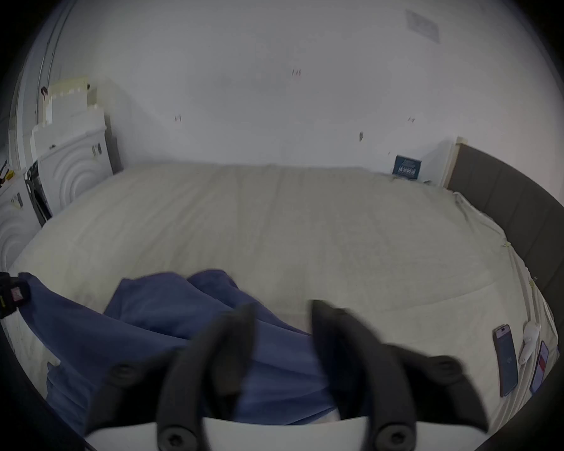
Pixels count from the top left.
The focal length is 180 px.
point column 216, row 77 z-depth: 65.7 cm.
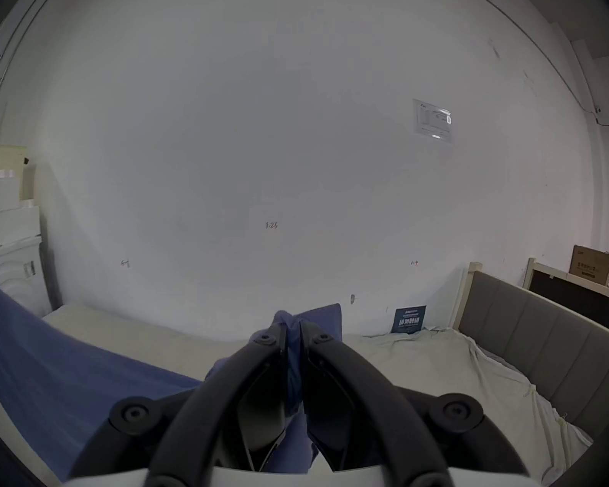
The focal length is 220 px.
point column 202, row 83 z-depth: 63.4 cm.
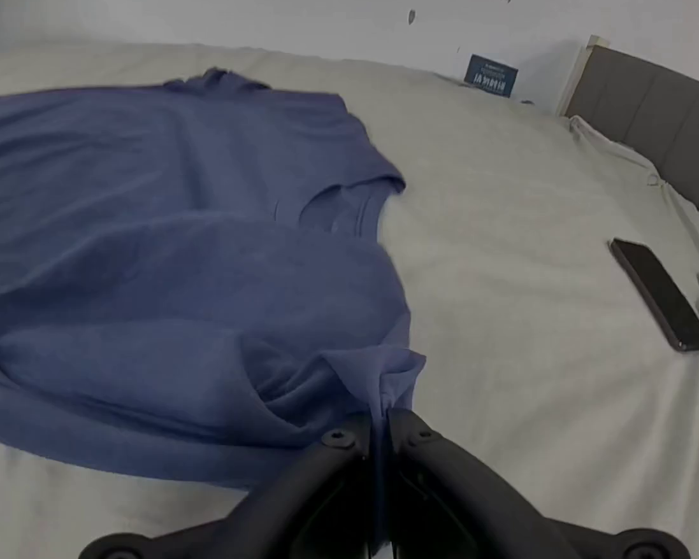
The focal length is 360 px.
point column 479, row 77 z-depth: 101.2 cm.
